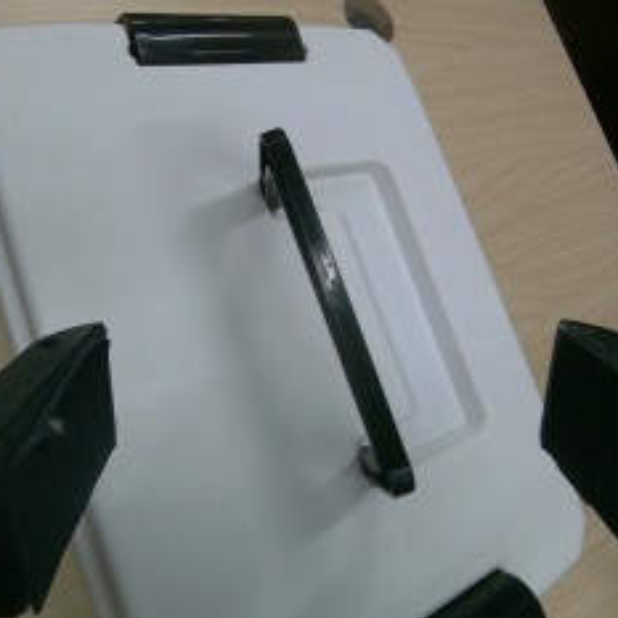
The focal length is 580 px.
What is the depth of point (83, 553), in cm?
15.3
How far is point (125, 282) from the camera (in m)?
0.17
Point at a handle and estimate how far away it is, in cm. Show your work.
Pixel: (383, 460)
Endpoints: (265, 132), (397, 496)
Span in pixels = √((397 − 265)² + (496 − 132)²) = 387 px
Real span ≈ 10.8 cm
Distance from the camera = focal length × real span ÷ span in pixels = 580 × 10.8 ÷ 387 = 16.2 cm
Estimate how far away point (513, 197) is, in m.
0.48
